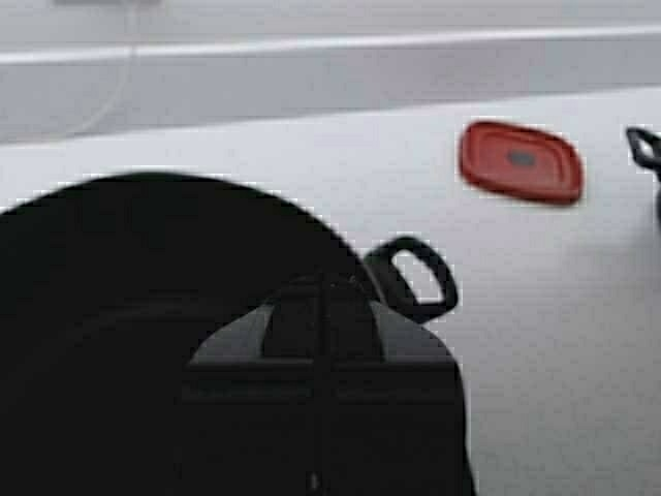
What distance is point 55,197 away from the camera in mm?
468

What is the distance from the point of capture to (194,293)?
54.2 centimetres

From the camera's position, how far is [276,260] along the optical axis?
49.9cm

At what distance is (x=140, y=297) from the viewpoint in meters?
0.543

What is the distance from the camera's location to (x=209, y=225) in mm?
505

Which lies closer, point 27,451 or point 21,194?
point 27,451

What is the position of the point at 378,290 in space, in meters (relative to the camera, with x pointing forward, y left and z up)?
(0.436, -0.031, -0.014)

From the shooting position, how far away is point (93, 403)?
49.2 centimetres

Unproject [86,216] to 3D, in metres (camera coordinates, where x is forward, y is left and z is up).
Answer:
(0.488, 0.172, 0.037)

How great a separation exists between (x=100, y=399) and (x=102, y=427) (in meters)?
0.024

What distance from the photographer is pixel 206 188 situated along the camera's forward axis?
49.1 centimetres

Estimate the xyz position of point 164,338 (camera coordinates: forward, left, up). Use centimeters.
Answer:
(54.1, 12.9, -5.5)

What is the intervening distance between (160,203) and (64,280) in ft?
0.305

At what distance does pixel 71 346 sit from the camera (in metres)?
0.525

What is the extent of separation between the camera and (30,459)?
455 mm

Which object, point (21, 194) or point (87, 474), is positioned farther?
point (21, 194)

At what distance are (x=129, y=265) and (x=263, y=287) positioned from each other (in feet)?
0.346

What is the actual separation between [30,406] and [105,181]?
16.7cm

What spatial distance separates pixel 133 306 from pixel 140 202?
0.095 metres

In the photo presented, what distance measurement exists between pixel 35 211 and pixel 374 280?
23.3 centimetres
